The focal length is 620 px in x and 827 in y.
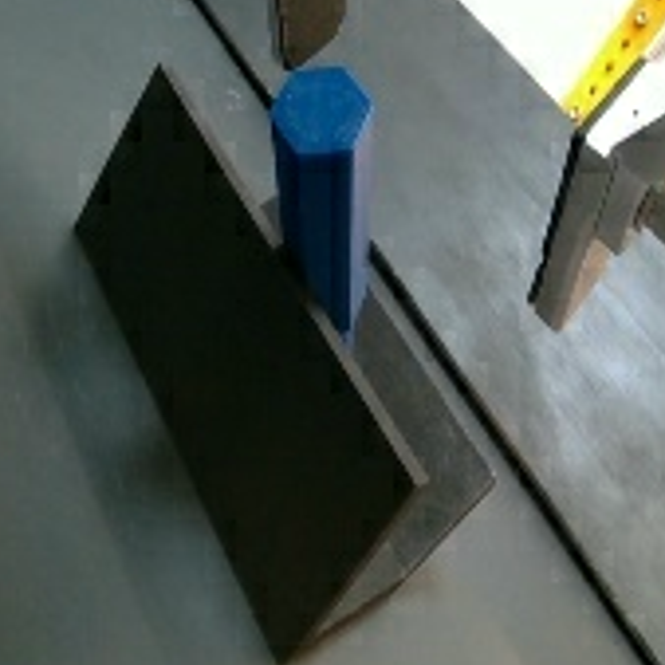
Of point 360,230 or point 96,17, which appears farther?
point 96,17

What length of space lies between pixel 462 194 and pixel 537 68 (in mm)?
203

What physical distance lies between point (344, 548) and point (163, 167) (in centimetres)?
9.5

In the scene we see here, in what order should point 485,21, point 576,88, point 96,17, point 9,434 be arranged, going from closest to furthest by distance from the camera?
point 9,434 < point 96,17 < point 576,88 < point 485,21

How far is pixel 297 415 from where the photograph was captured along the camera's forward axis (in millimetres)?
149

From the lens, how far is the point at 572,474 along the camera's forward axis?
13.68 inches

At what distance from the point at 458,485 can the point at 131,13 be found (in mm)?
298

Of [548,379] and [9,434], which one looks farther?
[548,379]

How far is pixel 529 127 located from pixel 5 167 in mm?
378

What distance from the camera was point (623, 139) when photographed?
0.314ft

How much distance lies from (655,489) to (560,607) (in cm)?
10.4

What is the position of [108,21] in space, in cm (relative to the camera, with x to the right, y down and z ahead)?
(-12.2, -12.7, 33.5)

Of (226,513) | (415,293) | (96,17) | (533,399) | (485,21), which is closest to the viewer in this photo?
(226,513)

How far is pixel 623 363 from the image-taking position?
14.90 inches

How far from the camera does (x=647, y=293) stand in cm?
40.3

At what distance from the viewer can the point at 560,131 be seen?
461 millimetres

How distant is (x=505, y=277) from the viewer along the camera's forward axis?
15.77 inches

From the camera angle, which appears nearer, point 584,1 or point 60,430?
point 60,430

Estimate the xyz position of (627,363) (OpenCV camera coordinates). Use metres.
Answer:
(0.187, 0.015, 0.379)

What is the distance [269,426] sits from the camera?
15.4 centimetres

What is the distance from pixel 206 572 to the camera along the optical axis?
0.151 m

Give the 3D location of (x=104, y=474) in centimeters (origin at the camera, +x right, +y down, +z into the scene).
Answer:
(-5.2, 2.4, 14.7)

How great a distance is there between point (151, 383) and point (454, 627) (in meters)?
0.117
